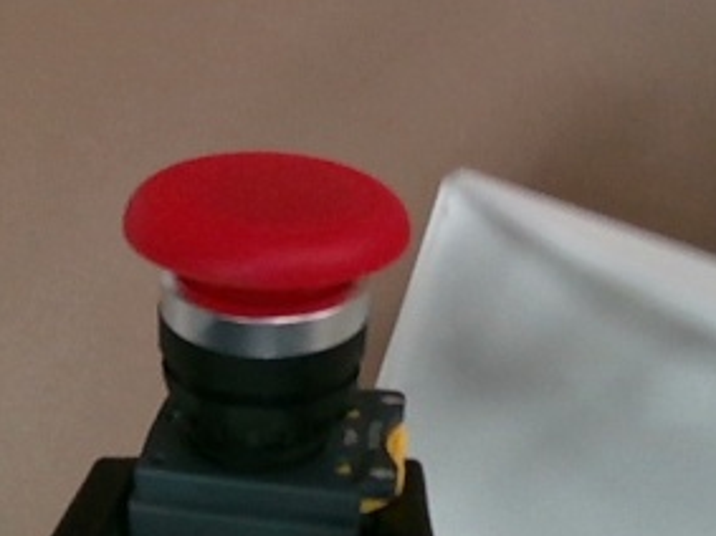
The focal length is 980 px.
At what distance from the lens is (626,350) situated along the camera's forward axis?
0.941ft

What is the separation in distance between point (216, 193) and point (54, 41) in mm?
354

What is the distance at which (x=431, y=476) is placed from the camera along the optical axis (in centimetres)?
32.4

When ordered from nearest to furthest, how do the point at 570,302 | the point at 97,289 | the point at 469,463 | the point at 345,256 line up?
the point at 345,256, the point at 570,302, the point at 469,463, the point at 97,289

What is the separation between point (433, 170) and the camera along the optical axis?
0.432 meters

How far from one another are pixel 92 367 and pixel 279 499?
0.387 m

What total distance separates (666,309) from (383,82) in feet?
0.622

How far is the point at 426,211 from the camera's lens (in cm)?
44.0

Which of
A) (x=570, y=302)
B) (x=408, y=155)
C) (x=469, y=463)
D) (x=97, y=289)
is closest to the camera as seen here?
(x=570, y=302)

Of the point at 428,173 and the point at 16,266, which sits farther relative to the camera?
the point at 16,266

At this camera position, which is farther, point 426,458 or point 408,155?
point 408,155

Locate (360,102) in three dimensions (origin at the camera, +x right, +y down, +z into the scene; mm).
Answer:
(1, -74, 430)

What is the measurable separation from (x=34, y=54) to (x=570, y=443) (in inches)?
12.27

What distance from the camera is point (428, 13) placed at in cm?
41.0

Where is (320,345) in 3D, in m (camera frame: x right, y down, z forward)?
(-0.005, 0.010, 0.137)

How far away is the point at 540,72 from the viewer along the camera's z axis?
407mm

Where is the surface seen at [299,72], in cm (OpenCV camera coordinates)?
(-2.6, -8.8, 43.2)

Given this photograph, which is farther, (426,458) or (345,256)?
(426,458)

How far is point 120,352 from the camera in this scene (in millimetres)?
500

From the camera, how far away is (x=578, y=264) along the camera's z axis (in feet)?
0.922

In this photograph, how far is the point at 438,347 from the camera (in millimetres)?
311

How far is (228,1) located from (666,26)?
0.188 m

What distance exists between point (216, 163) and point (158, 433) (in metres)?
0.042
